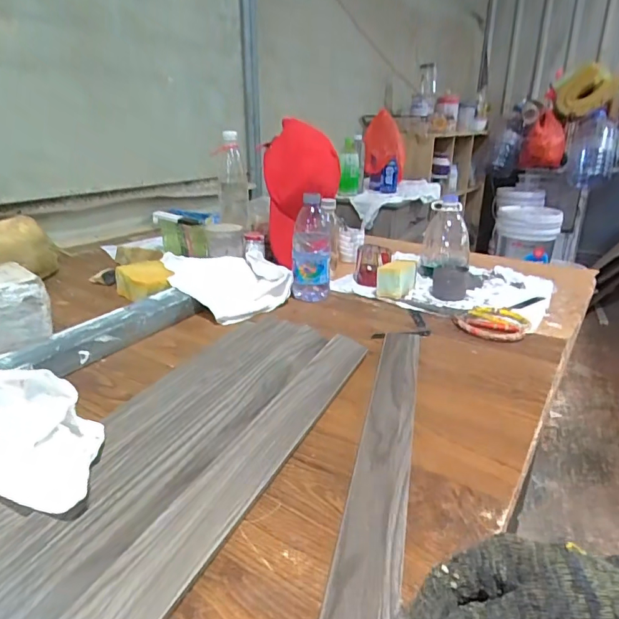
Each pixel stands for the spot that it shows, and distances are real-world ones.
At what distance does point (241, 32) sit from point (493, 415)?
1.51 m

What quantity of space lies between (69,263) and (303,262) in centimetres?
60.5

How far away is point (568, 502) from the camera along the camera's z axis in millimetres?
1610

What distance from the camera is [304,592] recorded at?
33.4 cm

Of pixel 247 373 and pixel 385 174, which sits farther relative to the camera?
pixel 385 174

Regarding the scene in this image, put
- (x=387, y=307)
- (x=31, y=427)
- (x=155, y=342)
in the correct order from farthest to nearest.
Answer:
(x=387, y=307) > (x=155, y=342) > (x=31, y=427)

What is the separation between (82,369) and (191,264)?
36.9 centimetres

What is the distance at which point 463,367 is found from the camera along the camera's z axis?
0.66 meters

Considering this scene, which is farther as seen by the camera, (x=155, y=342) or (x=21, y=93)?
(x=21, y=93)

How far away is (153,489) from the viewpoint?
390 mm

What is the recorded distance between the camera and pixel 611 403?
7.462 ft

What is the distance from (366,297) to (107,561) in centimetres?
65.1

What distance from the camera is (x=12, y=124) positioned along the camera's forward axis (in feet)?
4.90

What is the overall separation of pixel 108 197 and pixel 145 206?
0.396 feet

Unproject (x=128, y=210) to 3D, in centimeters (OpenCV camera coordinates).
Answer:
(-56.9, -31.2, 146.3)

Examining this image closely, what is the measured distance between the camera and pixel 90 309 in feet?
2.74

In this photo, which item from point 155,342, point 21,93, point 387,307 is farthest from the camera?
point 21,93

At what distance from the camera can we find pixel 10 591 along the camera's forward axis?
306 mm

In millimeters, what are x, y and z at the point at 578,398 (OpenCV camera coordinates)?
(1310, 434, 2264)

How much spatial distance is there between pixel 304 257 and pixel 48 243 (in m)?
0.59

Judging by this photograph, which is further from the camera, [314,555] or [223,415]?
[223,415]

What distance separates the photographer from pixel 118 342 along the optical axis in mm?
676

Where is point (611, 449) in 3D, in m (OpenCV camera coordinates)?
(1.243, 0.576, 1.908)
